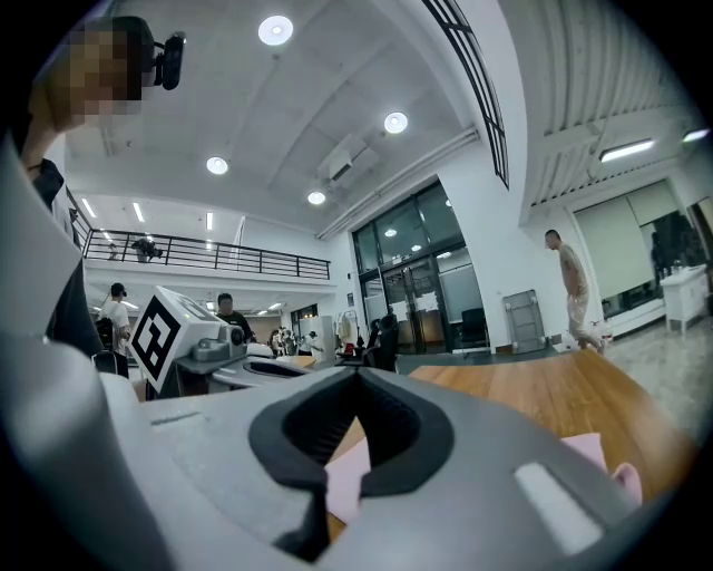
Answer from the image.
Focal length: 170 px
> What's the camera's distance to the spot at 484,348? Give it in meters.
2.994 m
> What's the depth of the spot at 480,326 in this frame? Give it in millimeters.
3003 mm
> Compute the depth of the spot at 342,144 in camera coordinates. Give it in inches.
135.6 in
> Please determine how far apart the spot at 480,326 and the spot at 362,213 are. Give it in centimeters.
477.4 cm
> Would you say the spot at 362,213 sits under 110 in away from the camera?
No
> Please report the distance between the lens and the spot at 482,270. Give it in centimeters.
303.4 cm
